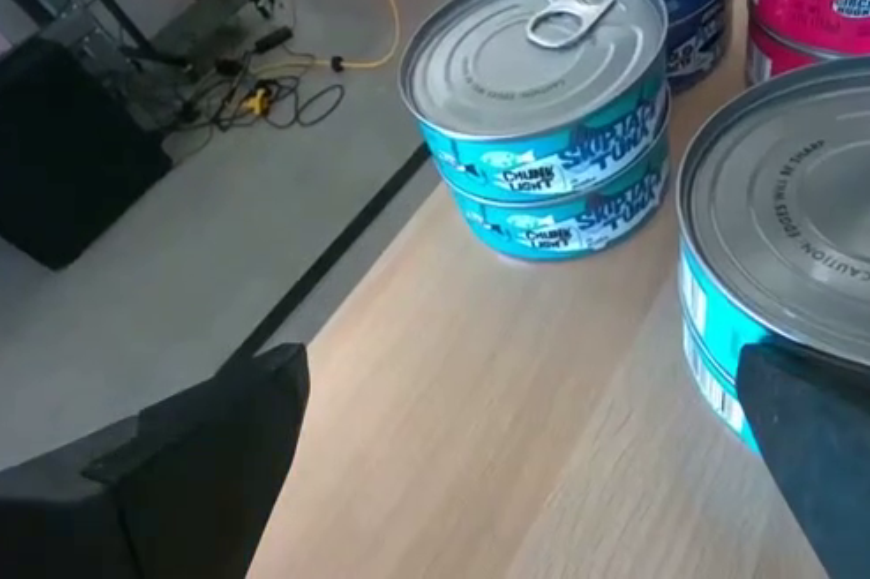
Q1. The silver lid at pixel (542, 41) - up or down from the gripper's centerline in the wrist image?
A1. Should be up.

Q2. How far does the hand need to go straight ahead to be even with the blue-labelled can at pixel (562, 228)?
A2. 8.3 cm from the fingertips.

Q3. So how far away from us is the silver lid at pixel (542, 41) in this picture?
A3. The depth is 17.7 cm.

